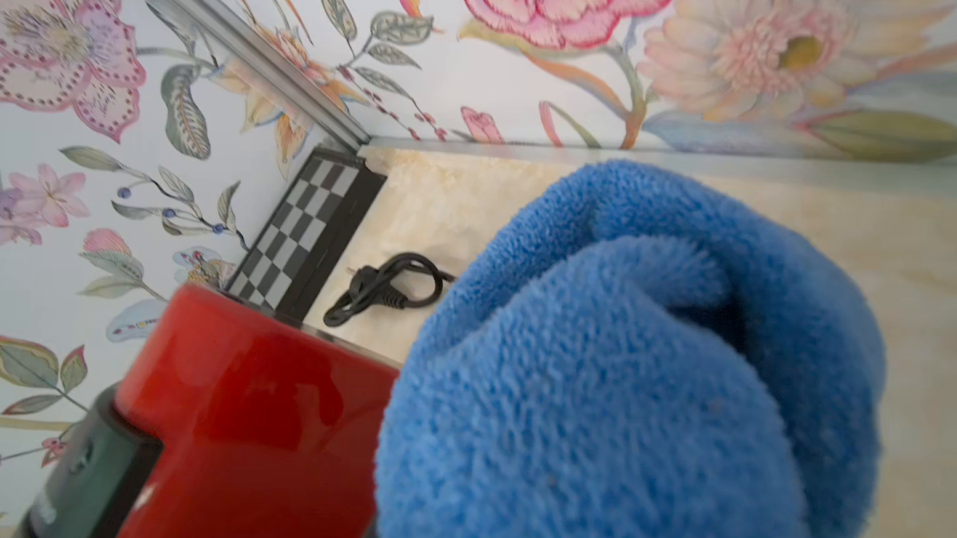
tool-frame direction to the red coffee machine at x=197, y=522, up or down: down
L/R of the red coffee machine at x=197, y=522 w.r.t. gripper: left
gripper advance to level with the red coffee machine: 4.2 cm
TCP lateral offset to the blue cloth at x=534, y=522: 0.7 cm to the right
